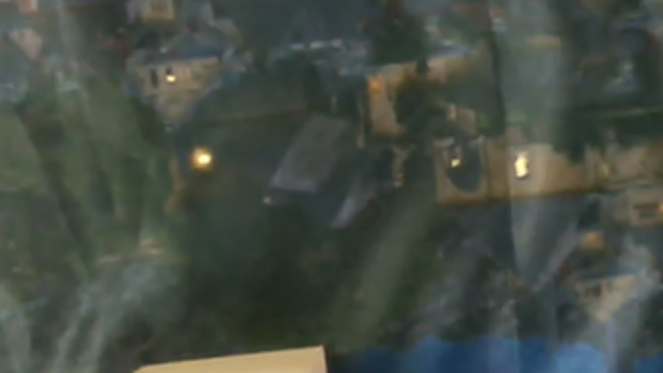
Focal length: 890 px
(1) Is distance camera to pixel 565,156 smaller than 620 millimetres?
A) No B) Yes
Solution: B)
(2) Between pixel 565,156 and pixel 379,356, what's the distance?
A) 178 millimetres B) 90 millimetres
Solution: B)
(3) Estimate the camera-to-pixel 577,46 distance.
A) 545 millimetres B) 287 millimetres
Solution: B)
